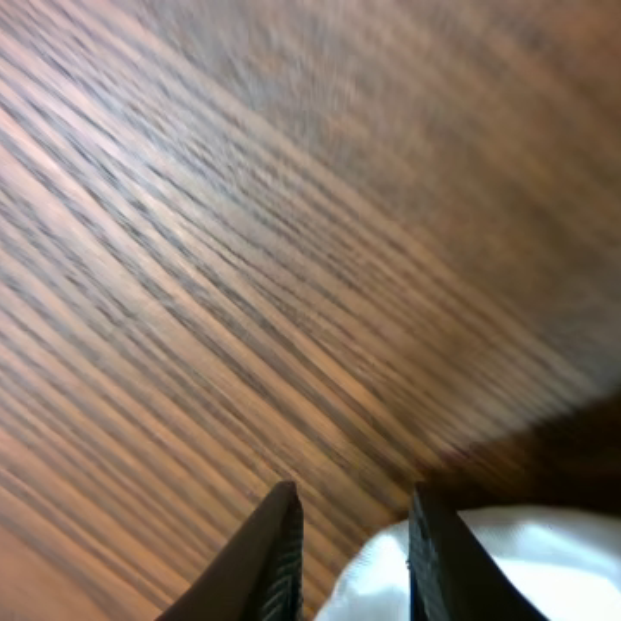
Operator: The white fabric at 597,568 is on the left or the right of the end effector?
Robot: right
